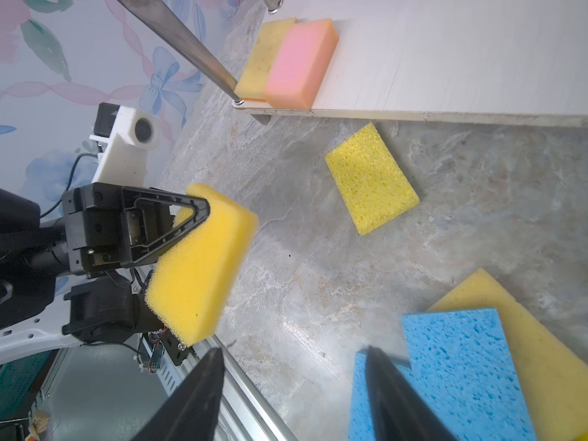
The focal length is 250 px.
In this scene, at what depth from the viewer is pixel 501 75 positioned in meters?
0.217

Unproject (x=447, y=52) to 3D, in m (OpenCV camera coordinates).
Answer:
(0.154, -0.157, 0.247)

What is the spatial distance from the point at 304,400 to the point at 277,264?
6.51 inches

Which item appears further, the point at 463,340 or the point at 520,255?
the point at 520,255

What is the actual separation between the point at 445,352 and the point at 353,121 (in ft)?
0.952

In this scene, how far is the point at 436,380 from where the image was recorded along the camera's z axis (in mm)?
215

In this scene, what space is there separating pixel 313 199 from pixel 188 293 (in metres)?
0.215

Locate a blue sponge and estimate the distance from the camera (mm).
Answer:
(456, 362), 208 mm

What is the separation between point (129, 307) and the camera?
15.26 inches

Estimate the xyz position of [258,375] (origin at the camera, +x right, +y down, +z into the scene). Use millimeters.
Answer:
(-50, 203, 346)

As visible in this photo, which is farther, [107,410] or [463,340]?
[107,410]

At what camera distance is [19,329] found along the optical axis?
12.83 inches

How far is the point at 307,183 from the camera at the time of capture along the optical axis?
38.1 centimetres

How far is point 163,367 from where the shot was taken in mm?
447

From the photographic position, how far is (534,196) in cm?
23.6

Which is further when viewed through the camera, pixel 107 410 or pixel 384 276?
pixel 107 410

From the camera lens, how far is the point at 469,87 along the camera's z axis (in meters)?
0.228

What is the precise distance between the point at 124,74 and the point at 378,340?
687 mm
